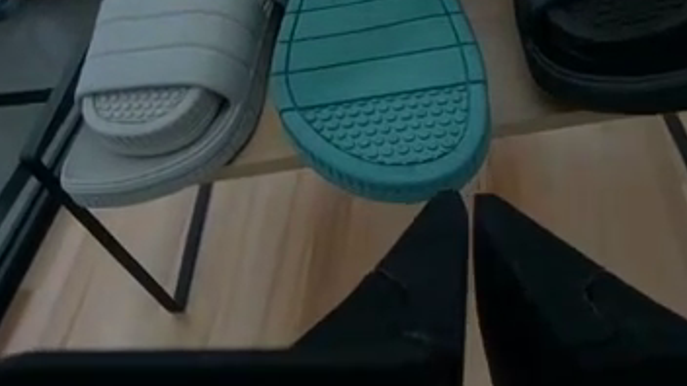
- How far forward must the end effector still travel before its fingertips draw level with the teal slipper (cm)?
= 20.4
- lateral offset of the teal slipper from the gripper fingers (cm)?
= left 2.7
